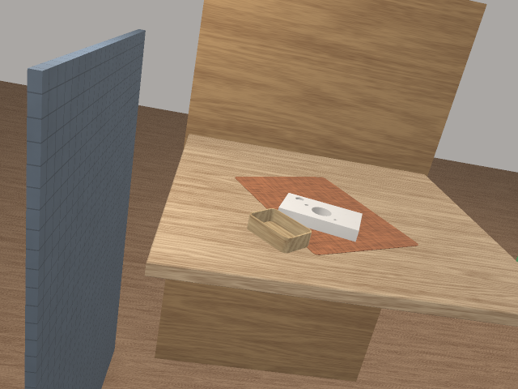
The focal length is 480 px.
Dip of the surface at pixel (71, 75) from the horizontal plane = 90 degrees
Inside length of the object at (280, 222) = 10.9 cm
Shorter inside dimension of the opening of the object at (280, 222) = 7.0 cm
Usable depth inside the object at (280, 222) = 2.9 cm
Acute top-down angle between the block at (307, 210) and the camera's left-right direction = 16 degrees
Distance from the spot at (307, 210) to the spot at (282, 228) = 8.8 cm
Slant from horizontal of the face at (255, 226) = 90 degrees
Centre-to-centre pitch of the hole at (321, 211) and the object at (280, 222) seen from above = 14.5 cm
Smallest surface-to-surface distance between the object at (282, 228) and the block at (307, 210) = 2.6 cm
